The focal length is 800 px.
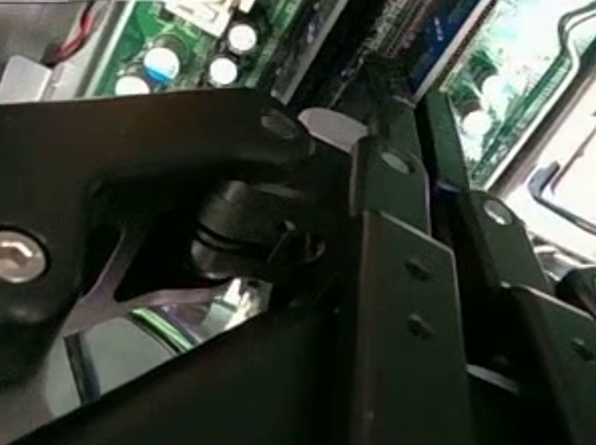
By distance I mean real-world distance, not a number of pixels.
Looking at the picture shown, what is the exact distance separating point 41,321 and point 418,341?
0.038 m

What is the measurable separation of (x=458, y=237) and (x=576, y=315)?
0.085 ft

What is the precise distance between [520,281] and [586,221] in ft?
0.283

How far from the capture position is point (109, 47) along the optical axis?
7.37 inches

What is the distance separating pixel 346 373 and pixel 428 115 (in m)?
0.089

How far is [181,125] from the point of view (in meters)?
0.109

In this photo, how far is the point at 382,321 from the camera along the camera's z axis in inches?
3.32

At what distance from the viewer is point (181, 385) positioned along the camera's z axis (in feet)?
0.248

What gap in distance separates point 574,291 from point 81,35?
124mm

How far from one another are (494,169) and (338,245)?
0.094 metres

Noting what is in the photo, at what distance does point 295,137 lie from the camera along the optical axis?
123 millimetres

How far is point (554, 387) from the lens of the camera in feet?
0.290

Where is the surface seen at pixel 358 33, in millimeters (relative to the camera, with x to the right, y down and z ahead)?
(13, -41, 169)

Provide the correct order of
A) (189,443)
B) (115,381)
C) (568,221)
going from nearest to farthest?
(189,443) < (568,221) < (115,381)

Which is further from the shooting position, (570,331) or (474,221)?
(474,221)

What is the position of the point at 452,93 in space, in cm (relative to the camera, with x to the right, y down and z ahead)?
(3.5, -3.0, 18.0)

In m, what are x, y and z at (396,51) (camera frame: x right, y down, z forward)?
(0.022, -0.038, 0.172)

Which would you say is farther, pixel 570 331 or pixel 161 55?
pixel 161 55

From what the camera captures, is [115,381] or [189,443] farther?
[115,381]

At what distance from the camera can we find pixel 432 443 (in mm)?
72

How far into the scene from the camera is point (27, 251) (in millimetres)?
77

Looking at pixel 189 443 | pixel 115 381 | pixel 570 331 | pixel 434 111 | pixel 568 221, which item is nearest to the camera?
pixel 189 443

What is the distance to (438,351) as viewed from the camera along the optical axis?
0.084m
